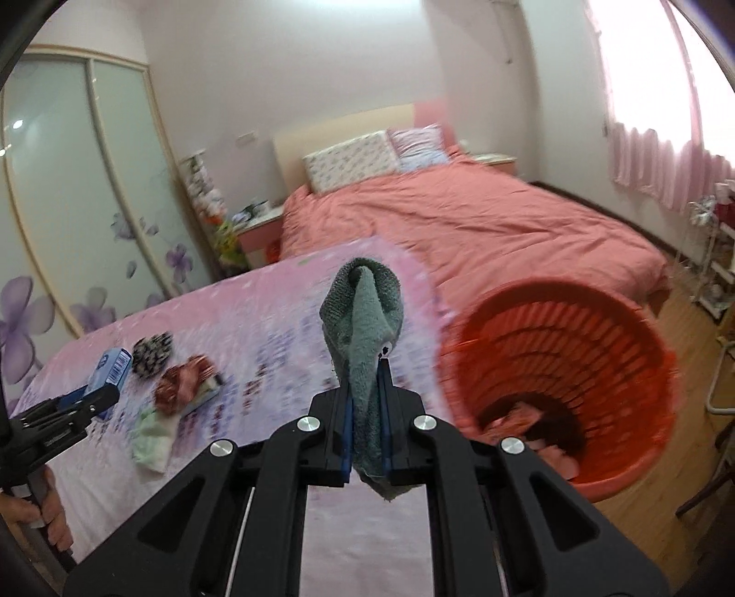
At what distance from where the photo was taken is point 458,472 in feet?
0.18

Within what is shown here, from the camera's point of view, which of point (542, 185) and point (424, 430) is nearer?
point (424, 430)

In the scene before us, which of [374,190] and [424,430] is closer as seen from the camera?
[424,430]

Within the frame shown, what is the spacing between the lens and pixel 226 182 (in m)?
2.01

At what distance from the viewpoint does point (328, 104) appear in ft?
6.14

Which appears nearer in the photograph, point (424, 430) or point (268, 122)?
point (424, 430)

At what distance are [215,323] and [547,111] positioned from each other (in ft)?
10.49

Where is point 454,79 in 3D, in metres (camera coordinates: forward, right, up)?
(1.887, 0.774, 1.977)

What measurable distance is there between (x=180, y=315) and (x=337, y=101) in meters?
2.16

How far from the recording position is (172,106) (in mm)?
1517

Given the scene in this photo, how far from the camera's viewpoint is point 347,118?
1.91 m

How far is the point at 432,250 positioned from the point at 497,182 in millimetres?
890

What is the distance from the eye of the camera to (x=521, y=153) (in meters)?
2.38

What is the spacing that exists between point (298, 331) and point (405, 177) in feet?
5.79

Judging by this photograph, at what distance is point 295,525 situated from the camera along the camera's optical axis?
0.144 ft

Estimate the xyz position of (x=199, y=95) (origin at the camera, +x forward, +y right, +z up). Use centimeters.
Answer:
(154.9, -137.2, 166.6)

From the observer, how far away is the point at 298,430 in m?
0.07
